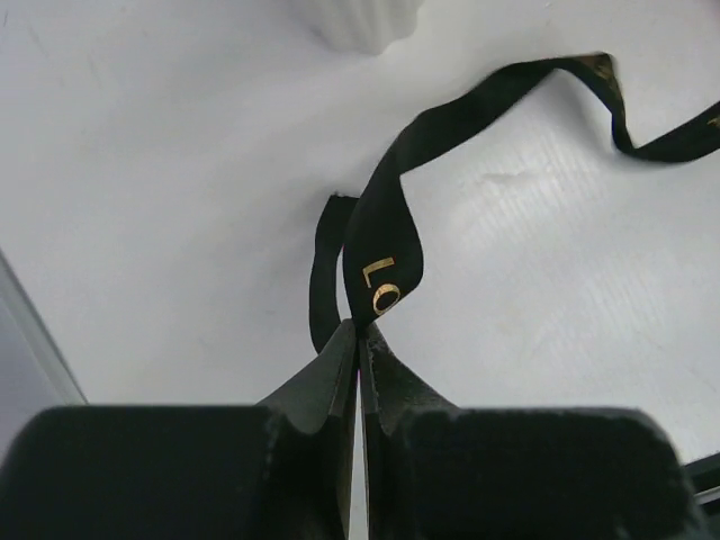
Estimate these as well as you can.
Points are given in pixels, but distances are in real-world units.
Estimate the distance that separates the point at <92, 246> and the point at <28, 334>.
10.6 centimeters
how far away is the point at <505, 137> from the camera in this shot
27.5 centimeters
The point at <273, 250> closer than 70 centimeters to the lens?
yes
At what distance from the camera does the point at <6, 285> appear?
35.4 centimeters
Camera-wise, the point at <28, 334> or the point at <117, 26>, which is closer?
the point at <117, 26>
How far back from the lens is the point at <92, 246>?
33.2 centimeters
